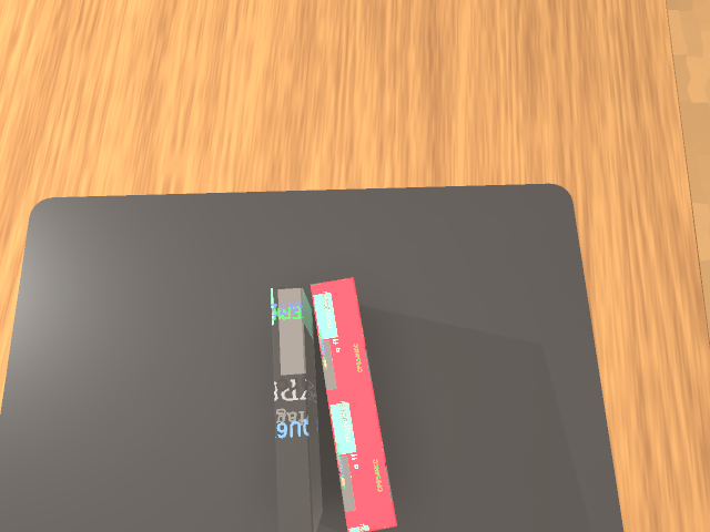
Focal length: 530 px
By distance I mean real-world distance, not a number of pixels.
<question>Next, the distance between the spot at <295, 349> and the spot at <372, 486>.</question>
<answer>Around 7 cm.</answer>
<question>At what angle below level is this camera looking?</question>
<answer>Around 74 degrees.</answer>
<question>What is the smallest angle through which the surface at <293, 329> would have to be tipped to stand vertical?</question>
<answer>Around 90 degrees.</answer>
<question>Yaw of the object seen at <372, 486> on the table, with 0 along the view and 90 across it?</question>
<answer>Around 10 degrees.</answer>
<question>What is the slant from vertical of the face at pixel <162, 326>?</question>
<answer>Around 90 degrees.</answer>
